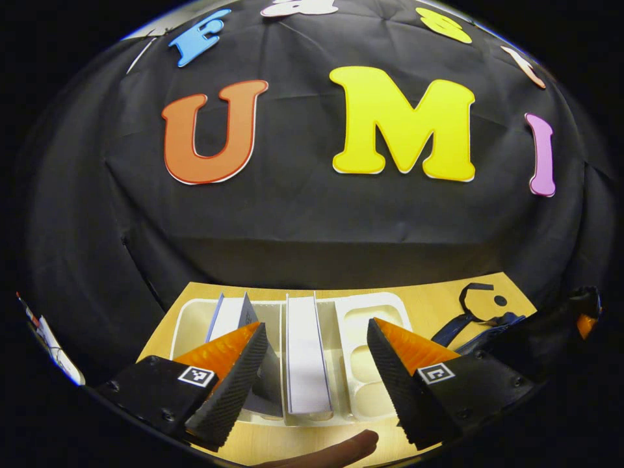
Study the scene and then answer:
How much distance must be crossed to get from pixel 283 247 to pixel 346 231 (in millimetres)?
160

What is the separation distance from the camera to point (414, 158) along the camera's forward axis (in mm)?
394

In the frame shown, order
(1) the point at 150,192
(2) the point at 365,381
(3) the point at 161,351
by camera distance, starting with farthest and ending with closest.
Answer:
(1) the point at 150,192, (3) the point at 161,351, (2) the point at 365,381

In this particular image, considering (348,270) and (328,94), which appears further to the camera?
(348,270)

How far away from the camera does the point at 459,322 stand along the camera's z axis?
1.200 ft

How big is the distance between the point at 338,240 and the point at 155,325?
0.80m

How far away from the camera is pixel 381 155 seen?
403 mm

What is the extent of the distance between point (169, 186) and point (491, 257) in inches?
38.25

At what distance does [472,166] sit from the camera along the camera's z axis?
1.215 ft

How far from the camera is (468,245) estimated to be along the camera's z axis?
1.499 ft

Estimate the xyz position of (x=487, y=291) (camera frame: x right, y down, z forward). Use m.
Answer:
(0.556, 0.205, 0.453)

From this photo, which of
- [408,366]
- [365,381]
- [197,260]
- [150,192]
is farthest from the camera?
[197,260]

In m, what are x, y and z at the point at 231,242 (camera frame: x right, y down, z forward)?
(-0.208, 0.023, 0.501)

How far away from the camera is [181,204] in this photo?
456 millimetres

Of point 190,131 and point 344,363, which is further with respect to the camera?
point 190,131

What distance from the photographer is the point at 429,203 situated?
1.408 ft

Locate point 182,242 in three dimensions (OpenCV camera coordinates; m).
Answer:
(-0.372, 0.027, 0.508)

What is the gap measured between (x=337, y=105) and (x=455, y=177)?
33.4 cm

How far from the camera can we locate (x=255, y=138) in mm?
399

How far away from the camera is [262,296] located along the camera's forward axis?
0.54 metres

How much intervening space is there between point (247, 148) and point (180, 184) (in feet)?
0.68

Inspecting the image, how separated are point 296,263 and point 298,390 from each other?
0.41 m

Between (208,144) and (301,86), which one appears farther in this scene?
(208,144)
